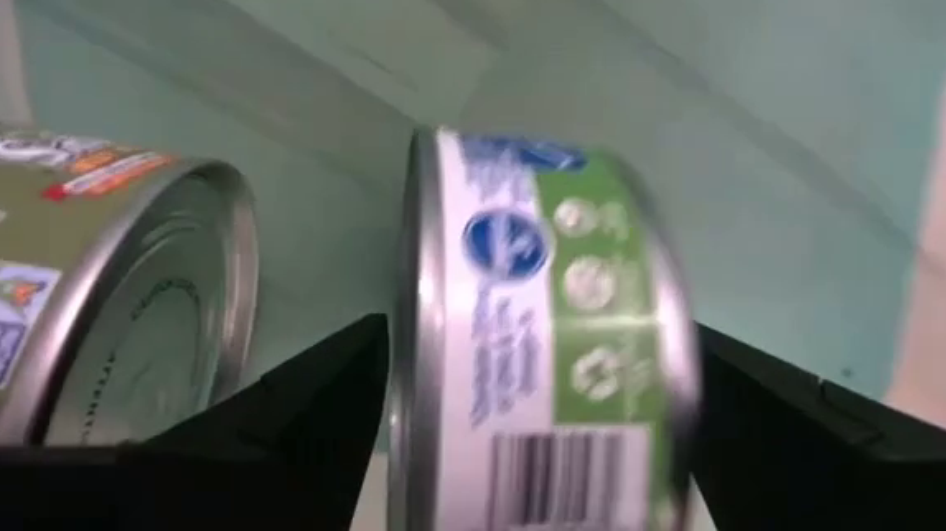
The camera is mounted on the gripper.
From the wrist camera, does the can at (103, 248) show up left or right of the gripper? Left, that's it.
